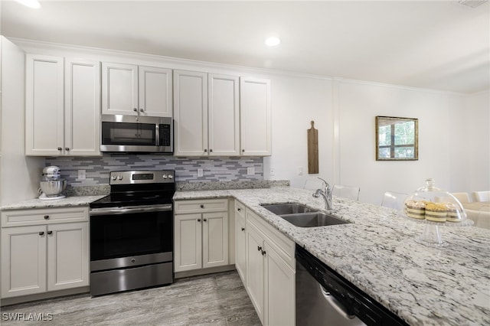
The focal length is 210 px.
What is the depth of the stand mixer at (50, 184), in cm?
216.0
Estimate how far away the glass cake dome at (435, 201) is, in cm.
90.6
